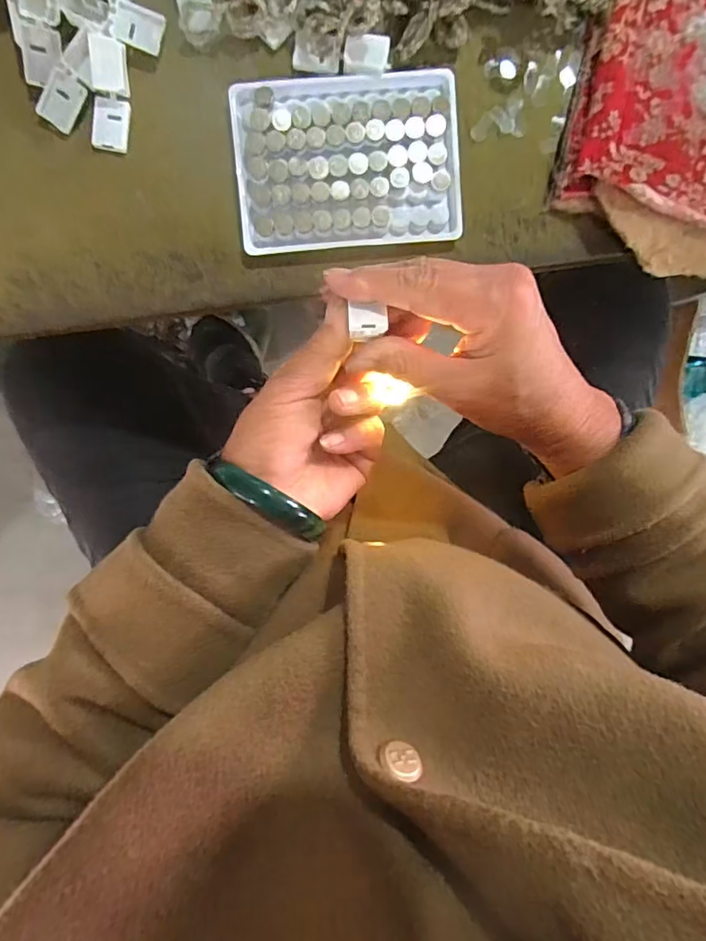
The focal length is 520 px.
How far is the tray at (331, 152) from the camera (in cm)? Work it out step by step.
Endpoints: (233, 162), (460, 162)
True size ≈ 13.2 cm
Size in the image = 460 − 233 = 227 px
Distance = focal length × true size ÷ size in the image = 520 × 13.2 ÷ 227 = 30.2 cm
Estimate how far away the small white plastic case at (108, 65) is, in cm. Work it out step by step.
Endpoints: (104, 34), (110, 96)
True size ≈ 3.4 cm
Size in the image = √((110 − 104)² + (96 − 34)²) = 62 px
Distance = focal length × true size ÷ size in the image = 520 × 3.4 ÷ 62 = 28.5 cm
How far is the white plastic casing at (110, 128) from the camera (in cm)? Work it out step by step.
Endpoints: (110, 97), (111, 153)
True size ≈ 3.2 cm
Size in the image = √((111 − 110)² + (153 − 97)²) = 56 px
Distance = focal length × true size ÷ size in the image = 520 × 3.2 ÷ 56 = 29.7 cm
